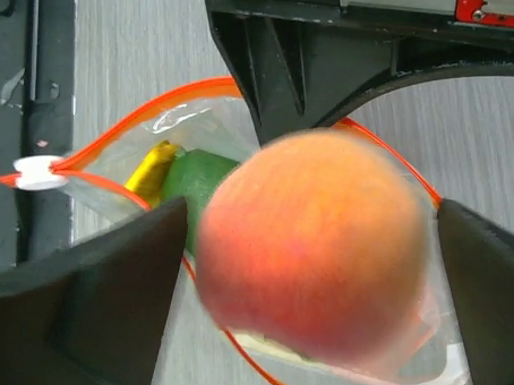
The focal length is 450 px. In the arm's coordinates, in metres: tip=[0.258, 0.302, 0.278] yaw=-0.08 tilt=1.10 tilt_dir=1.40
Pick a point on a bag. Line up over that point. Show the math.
Bag: at (194, 129)
Spot straight below the gripper: (311, 210)
Error right in the image ≈ -0.045 m
Error up in the image ≈ 0.040 m
Image right, in the arm's axes = (cos(yaw), sin(yaw)) = (cos(-0.08), sin(-0.08)) = (0.997, -0.080)
Image up, in the arm's axes = (-sin(yaw), cos(yaw)) = (0.080, 0.997)
Move = error right × image right + error up × image up = -0.045 × (0.997, -0.080) + 0.040 × (0.080, 0.997) = (-0.042, 0.043) m
Goal = tip + move = (0.258, 0.302) + (-0.042, 0.043) = (0.216, 0.345) m
Distance to move = √((-0.042)² + 0.043²) = 0.060 m
Lined up to begin with (within 0.02 m)? 0.060 ≥ 0.02, so no
